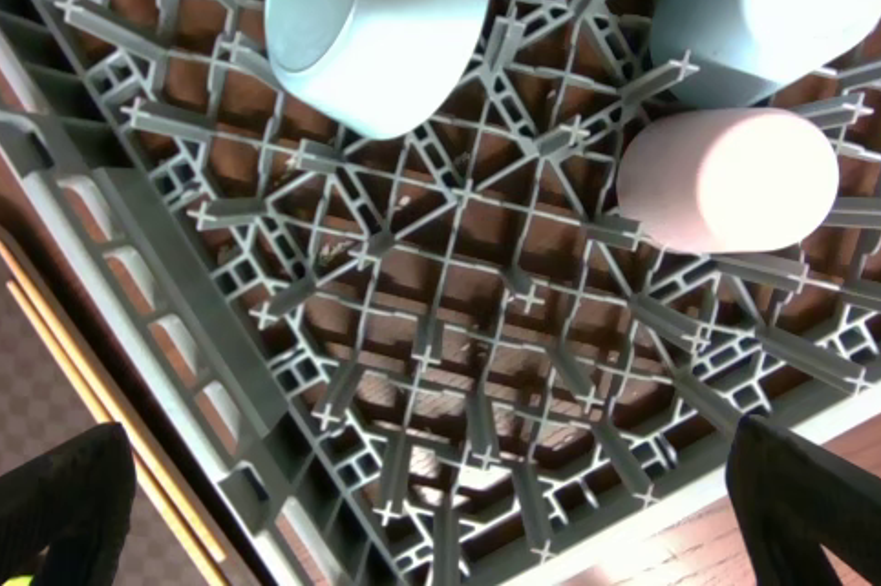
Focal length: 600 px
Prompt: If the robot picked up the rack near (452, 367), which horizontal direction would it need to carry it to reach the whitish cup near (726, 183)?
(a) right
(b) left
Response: (a) right

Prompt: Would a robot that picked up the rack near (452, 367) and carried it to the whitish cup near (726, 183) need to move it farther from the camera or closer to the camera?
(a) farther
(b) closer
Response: (b) closer

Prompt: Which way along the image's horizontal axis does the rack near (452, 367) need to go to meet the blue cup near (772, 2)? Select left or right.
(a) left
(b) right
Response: (b) right

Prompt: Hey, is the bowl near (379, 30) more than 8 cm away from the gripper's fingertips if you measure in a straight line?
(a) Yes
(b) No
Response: (a) Yes

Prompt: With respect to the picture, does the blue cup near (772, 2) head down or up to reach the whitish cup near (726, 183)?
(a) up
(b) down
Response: (b) down

